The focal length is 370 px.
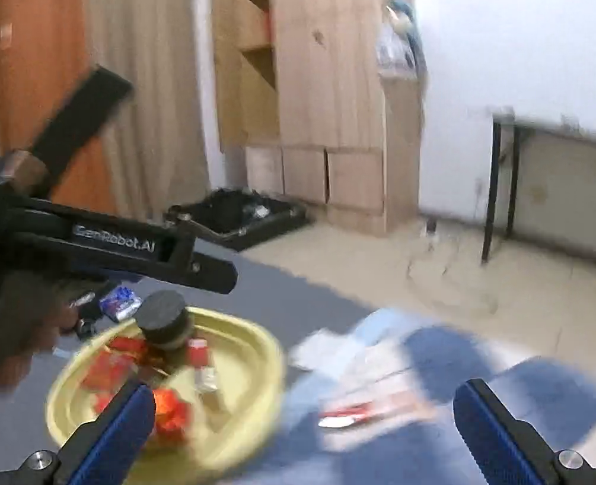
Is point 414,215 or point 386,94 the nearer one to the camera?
point 386,94

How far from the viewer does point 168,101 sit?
1.992m

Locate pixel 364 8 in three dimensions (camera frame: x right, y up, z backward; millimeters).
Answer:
(312, 1151, -1492)

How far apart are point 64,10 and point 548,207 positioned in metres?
2.646

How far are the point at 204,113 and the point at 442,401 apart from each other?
2.236 meters

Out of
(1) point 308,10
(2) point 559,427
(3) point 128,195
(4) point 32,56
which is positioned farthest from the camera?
(3) point 128,195

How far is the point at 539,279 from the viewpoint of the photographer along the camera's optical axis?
137.3 centimetres

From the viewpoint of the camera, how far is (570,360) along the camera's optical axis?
90.9 cm

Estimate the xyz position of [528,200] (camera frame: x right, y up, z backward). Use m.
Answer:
(1.194, 0.244, -1.624)

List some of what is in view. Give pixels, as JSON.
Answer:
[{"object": "boxes", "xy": [172, 412]}, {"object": "jar", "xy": [164, 320]}]

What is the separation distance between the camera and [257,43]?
6.907 ft

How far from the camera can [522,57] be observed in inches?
54.45

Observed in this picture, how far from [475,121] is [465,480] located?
1.860 meters

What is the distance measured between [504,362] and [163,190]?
82.25 inches

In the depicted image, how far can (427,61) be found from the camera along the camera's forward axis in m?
1.736

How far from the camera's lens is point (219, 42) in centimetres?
202.0

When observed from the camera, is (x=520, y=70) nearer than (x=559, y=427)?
No

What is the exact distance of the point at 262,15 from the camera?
202.4 cm
